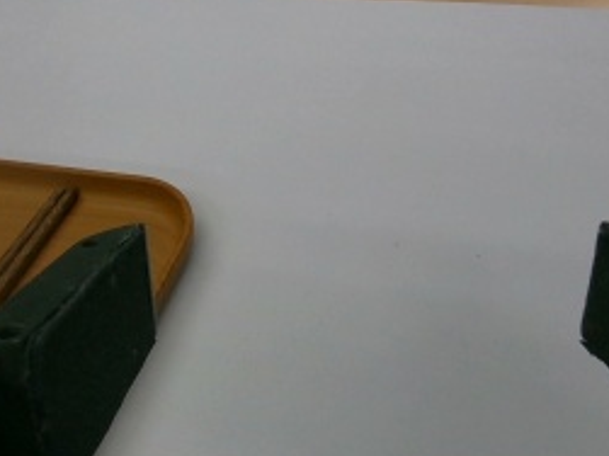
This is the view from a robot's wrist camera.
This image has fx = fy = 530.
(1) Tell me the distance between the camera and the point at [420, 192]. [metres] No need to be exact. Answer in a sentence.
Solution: From the lens, the point at [420, 192] is about 0.23 meters away.
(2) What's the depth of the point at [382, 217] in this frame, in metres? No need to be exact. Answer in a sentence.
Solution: In camera coordinates, the point at [382, 217] has a depth of 0.22 meters.
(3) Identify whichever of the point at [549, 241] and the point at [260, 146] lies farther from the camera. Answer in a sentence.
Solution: Ranking the point at [549, 241] and the point at [260, 146] by depth, the farther comes out as the point at [260, 146].
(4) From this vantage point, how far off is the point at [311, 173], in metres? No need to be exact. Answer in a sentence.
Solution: The camera's distance to the point at [311, 173] comes out to 0.24 meters.
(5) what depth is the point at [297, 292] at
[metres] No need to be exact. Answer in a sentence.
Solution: In camera coordinates, the point at [297, 292] has a depth of 0.20 meters.
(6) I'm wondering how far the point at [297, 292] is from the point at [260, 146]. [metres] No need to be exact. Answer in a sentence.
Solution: The straight-line distance between the point at [260, 146] and the point at [297, 292] is 0.09 meters.
